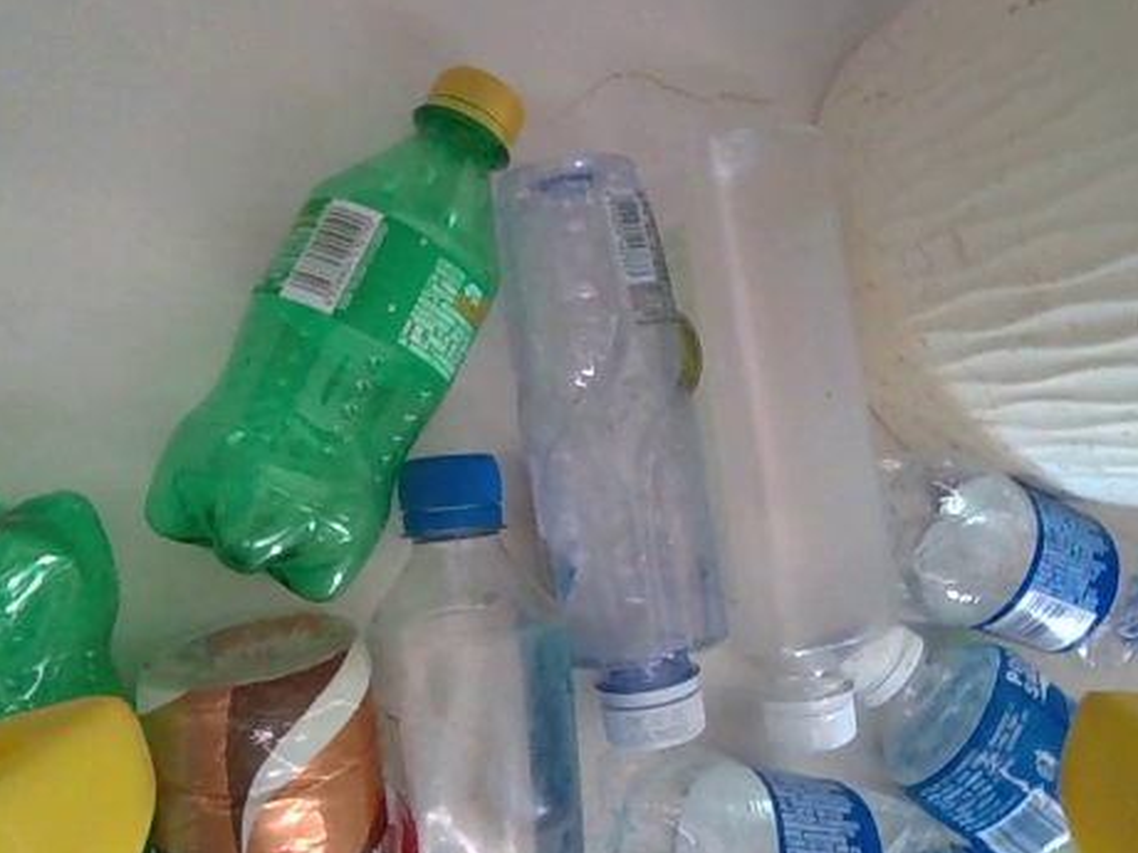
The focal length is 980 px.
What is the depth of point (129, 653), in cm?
27.6
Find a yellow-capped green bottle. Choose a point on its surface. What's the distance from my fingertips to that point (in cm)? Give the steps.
Where the fingertips would meet: at (604, 746), depth ≈ 9.4 cm
Yellow-capped green bottle: at (327, 386), depth ≈ 25.3 cm
Ahead = object depth - fingertip depth = 25.3 - 9.4 = 15.9 cm
Right of the fingertips ≈ -6.9 cm
Down from the fingertips ≈ -3.4 cm
Total distance = √(ahead² + right² + down²) = √(15.9² + (-6.9)² + (-3.4)²) = 17.7 cm
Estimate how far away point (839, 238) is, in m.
0.37
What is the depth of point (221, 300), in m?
0.30
